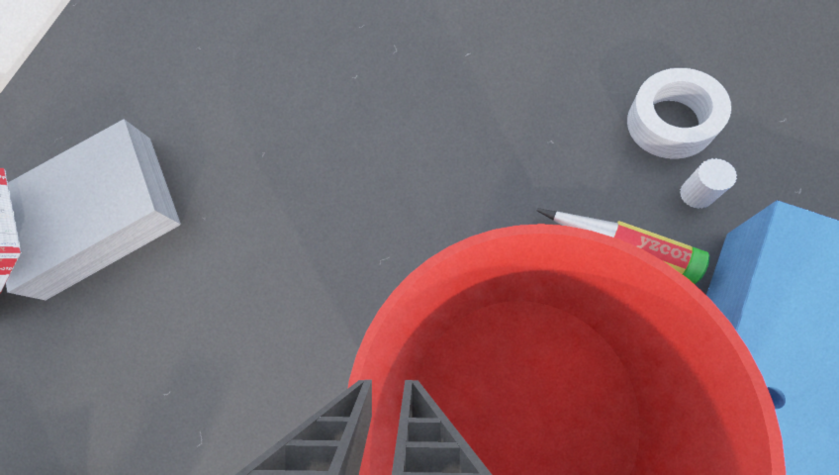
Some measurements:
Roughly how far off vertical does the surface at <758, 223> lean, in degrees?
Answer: 0
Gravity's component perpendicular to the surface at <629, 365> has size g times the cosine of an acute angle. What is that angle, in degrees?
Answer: 87
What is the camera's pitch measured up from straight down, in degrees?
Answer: 21
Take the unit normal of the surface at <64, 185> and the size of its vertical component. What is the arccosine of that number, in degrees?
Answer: 0
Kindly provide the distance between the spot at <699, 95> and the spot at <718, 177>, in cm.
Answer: 6.2
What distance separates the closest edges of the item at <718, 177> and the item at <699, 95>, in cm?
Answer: 1.5
